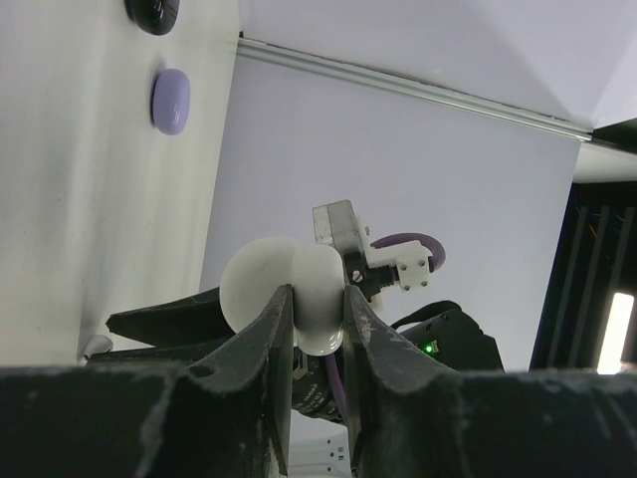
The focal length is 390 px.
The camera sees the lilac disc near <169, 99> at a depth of 28.0 cm.
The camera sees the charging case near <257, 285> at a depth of 15.4 cm.
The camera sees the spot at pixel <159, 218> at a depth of 36.6 cm.
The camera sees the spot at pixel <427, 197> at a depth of 97.1 cm.
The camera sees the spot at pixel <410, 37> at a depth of 73.5 cm.
